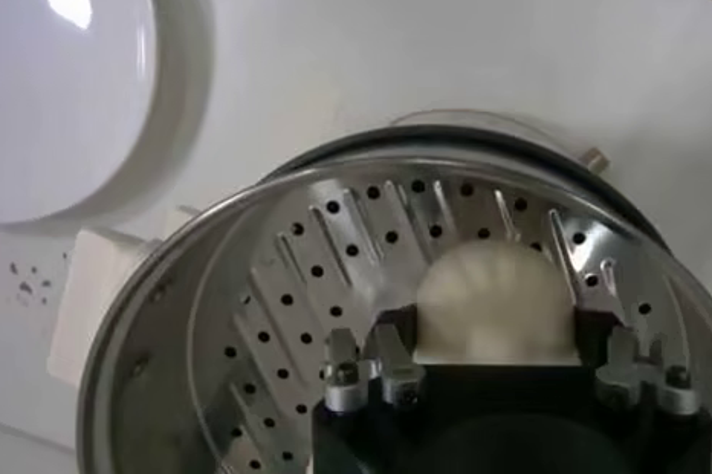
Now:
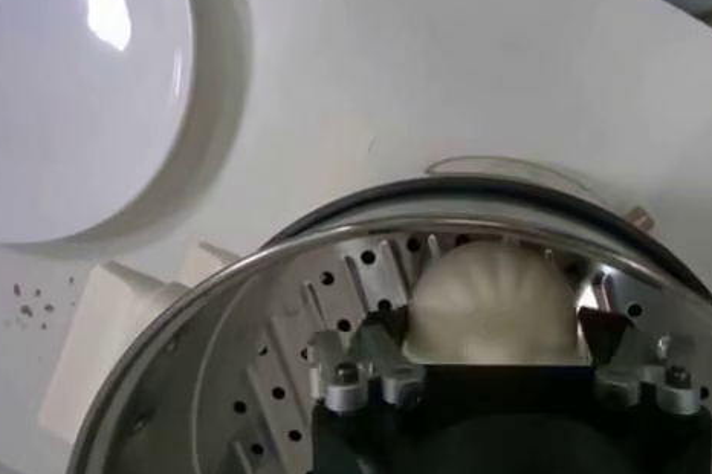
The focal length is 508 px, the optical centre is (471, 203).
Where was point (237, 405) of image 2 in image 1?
[228, 351]
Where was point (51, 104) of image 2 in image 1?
[22, 87]
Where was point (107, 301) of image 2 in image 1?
[95, 260]
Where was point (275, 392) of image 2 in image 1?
[261, 336]
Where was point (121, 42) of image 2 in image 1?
[83, 20]
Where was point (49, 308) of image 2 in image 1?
[47, 283]
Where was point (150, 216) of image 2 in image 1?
[133, 189]
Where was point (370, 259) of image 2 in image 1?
[334, 208]
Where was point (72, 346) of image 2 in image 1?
[69, 302]
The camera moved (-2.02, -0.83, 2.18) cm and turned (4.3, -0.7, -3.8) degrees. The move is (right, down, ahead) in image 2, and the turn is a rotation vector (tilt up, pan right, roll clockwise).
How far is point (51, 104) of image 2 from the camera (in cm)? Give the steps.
In image 1: (22, 87)
Lens distortion: small
With the camera's turn undone = (22, 87) rotated by (-4.3, 0.7, 3.8) degrees = (47, 99)
Shift in y = 99 - 104 = -5 px, too small to triangulate
Depth: about 37.6 cm
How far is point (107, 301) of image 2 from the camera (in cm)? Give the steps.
In image 1: (95, 260)
Lens distortion: small
With the camera's turn undone = (95, 260) rotated by (-4.3, 0.7, 3.8) degrees = (97, 273)
Shift in y = 273 - 301 = -28 px
Pixels from centre = 273 - 203 = 70 px
Depth = (focal length * move down - pixels from centre * move ahead) / shift = (508 * (-0.83) - 70 * 2.18) / (-28) = (-421.64 - 152.6) / (-28) = -574.24 / (-28) = 20.5 cm
